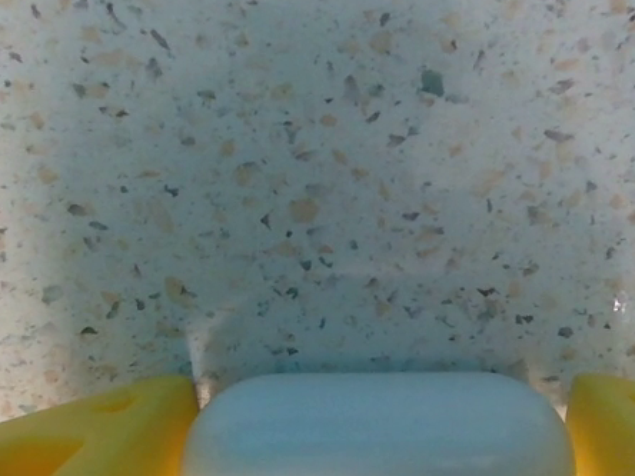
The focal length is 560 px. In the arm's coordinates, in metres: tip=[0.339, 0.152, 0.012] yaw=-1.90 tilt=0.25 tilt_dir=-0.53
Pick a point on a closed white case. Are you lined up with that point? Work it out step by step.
Closed white case: at (376, 455)
Spot straight below the gripper: (379, 403)
Gap right in the picture ≈ -0.002 m
Gap up in the picture ≈ 0.006 m, ignoring height (the point only appears below the landing spot because of the viewpoint)
Picture right, in the arm's axes = (cos(yaw), sin(yaw)) = (cos(-1.90), sin(-1.90)) = (-0.323, -0.946)
Picture up, in the arm's axes = (-sin(yaw), cos(yaw)) = (0.946, -0.323)
Move = gap right * picture right + gap up * picture up = -0.002 * (-0.323, -0.946) + 0.006 * (0.946, -0.323) = (0.006, 0.000) m
Target = tip + move = (0.339, 0.152) + (0.006, 0.000) = (0.345, 0.152) m
Length of the move = sqrt(0.006^2 + 0.000^2) = 0.006 m
Lined up (within 0.02 m)? 0.006 < 0.02, so yes
